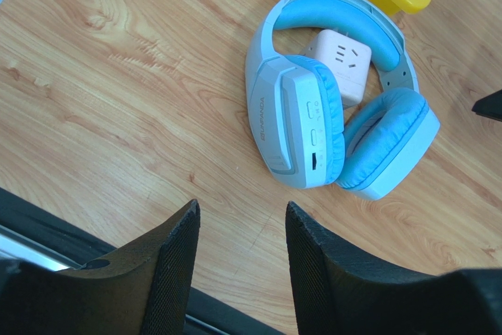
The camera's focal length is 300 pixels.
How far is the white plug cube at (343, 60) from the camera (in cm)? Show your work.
Actual span ≈ 6.7 cm
Edges: (321, 31), (365, 88)
Apparent span = √((365 − 321)² + (88 − 31)²) = 72 px
Distance = focal length × actual span / apparent span = 300 × 6.7 / 72 = 27.9 cm
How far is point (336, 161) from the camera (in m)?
0.24
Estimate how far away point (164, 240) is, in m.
0.09
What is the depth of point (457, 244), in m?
0.38
